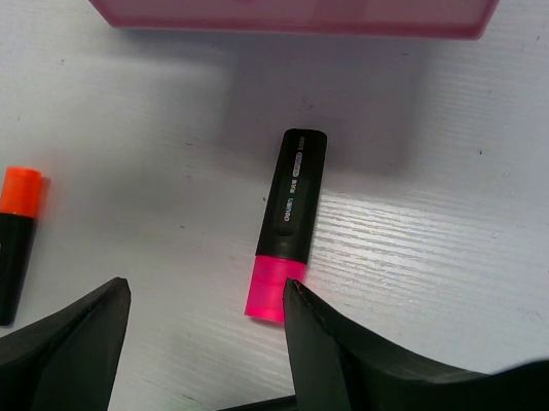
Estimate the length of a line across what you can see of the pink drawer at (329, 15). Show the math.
True size ≈ 15.8 cm
Endpoints: (102, 15), (491, 15)
Size in pixels = 491 − 102 = 389 px
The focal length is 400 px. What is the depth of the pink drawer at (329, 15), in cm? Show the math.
Distance from the camera = focal length × true size / size in pixels = 400 × 15.8 / 389 = 16.2 cm
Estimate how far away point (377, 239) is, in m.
0.206
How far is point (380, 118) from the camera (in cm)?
21.7
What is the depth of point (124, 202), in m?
0.256
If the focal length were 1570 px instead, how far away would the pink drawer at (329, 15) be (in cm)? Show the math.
Distance from the camera = focal length × true size / size in pixels = 1570 × 15.8 / 389 = 63.8 cm
